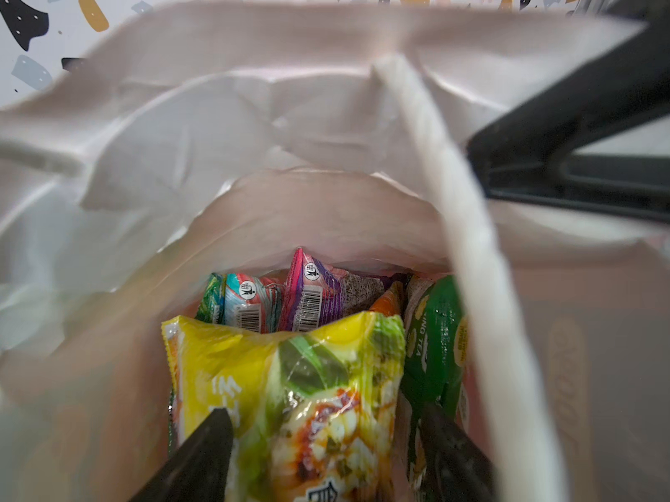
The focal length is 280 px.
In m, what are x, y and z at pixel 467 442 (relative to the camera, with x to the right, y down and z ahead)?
(0.032, 0.044, 0.068)

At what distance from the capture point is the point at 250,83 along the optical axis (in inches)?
2.56

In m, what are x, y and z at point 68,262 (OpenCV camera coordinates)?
(-0.078, 0.003, 0.080)

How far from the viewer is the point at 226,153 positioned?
8.3 centimetres

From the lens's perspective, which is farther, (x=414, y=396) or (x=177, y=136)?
(x=414, y=396)

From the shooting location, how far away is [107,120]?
0.062 metres

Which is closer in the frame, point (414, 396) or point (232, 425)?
point (232, 425)

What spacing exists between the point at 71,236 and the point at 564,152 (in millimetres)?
118

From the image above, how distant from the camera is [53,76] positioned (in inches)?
12.12

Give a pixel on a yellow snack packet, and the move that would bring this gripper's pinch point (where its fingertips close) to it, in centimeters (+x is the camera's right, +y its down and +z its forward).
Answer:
[279,381], offset (-1.4, -1.8, -1.2)

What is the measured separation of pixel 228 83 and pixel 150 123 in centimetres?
2.1

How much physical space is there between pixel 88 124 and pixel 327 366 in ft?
0.264

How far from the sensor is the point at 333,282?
0.188 metres

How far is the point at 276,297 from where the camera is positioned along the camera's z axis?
0.178 m

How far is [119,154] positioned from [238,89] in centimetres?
3.2

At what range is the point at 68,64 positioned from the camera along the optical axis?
12.14 inches

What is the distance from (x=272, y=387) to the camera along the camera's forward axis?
0.267 feet

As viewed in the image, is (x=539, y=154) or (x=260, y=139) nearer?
(x=539, y=154)
